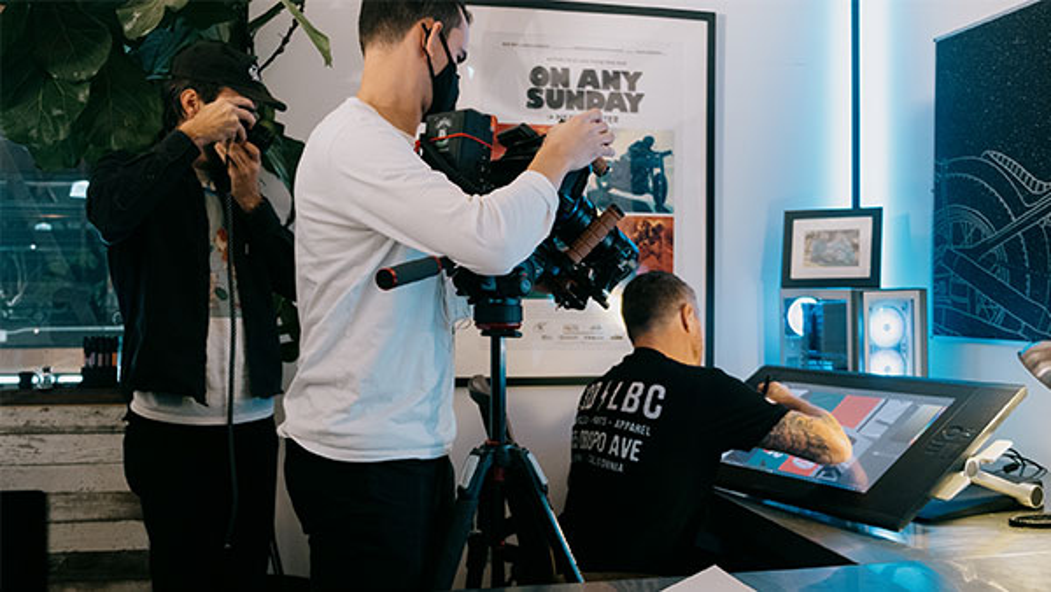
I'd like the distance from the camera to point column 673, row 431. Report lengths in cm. 199.6
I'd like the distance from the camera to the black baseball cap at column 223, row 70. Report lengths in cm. 197.0
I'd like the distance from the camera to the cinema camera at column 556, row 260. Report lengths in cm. 167.3
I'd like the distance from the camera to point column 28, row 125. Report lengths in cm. 209.1
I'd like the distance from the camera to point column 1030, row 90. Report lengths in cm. 226.0
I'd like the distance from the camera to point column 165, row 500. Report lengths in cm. 188.0
